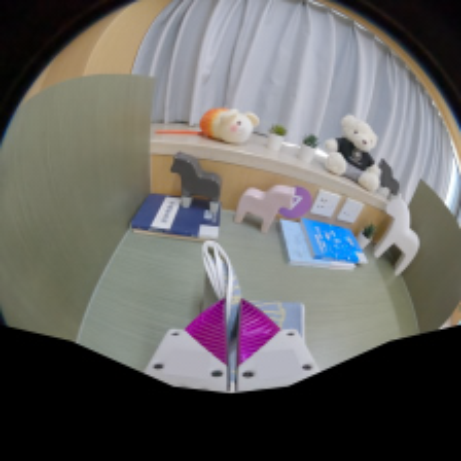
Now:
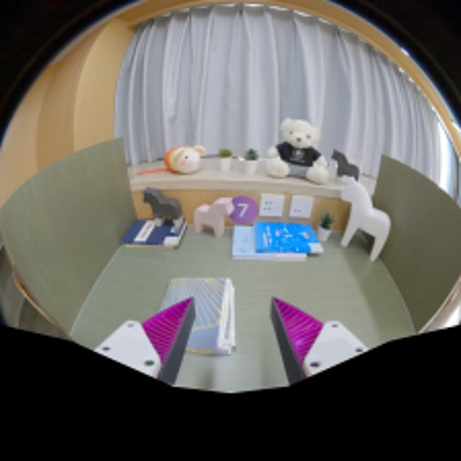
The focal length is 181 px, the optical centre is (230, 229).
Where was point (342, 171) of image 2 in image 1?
[386, 183]
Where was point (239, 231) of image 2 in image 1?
[288, 227]
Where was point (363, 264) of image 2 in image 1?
[391, 278]
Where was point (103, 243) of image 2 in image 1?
[107, 229]
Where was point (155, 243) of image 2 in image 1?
[185, 234]
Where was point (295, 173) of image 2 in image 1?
[349, 174]
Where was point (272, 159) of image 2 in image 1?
[333, 153]
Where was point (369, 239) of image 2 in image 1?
[395, 254]
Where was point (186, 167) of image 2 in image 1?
[235, 136]
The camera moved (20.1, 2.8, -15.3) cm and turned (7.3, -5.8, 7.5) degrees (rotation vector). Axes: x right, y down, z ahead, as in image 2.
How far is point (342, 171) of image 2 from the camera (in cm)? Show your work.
In image 1: (386, 183)
Lens distortion: too large to triangulate
Depth ≈ 62.6 cm
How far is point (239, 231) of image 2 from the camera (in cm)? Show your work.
In image 1: (288, 227)
Lens distortion: small
Without the rotation = (288, 227) rotated by (-7.3, 5.8, -7.5) degrees = (310, 241)
Parallax in x = 310 - 239 = 71 px
Pixels from centre = 310 - 230 = 80 px
Depth = (focal length · move right - pixels from centre · move ahead) / parallax = (181 · 20.1 - 80 · (-15.3)) / 71 = (3638.1 - (-1224)) / 71 = 4862.1 / 71 = 68.5 cm
